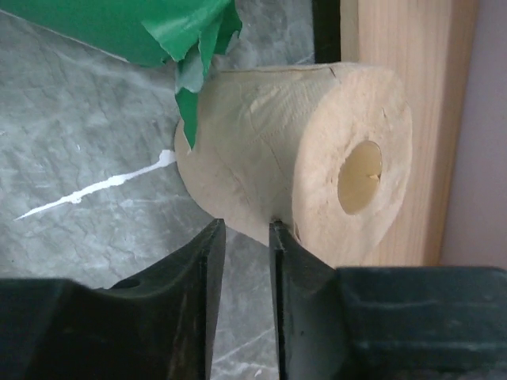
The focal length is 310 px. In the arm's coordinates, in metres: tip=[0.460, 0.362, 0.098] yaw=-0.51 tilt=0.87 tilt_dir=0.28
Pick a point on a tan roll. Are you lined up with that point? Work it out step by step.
Tan roll: at (303, 146)
Going straight down, the gripper lands at: (173, 182)
Error right in the picture ≈ 0.011 m
Error up in the picture ≈ 0.038 m
Picture right, in the arm's axes = (cos(yaw), sin(yaw)) = (cos(-0.51), sin(-0.51)) = (0.873, -0.488)
Picture up, in the arm's axes = (-sin(yaw), cos(yaw)) = (0.488, 0.873)
Move = error right · picture right + error up · picture up = 0.011 · (0.873, -0.488) + 0.038 · (0.488, 0.873) = (0.028, 0.028) m
Target = tip + move = (0.460, 0.362) + (0.028, 0.028) = (0.488, 0.390) m
Length of the move = √(0.028² + 0.028²) = 0.040 m
Lined up (within 0.02 m)? 0.040 ≥ 0.02, so no
